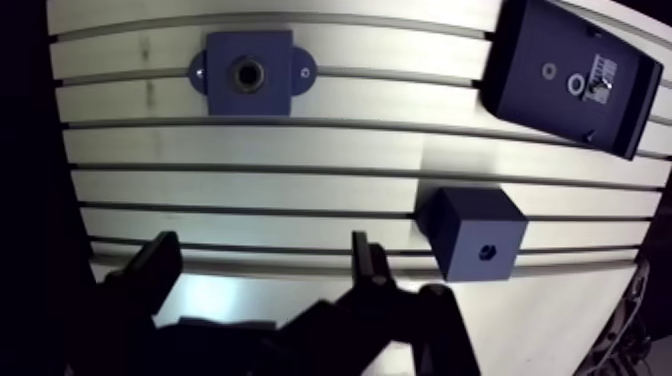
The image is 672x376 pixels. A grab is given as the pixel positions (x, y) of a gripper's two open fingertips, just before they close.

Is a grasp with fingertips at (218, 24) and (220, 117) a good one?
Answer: Yes

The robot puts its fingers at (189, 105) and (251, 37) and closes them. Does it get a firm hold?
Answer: No

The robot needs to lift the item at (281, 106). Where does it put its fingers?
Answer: [[258, 118], [264, 23]]

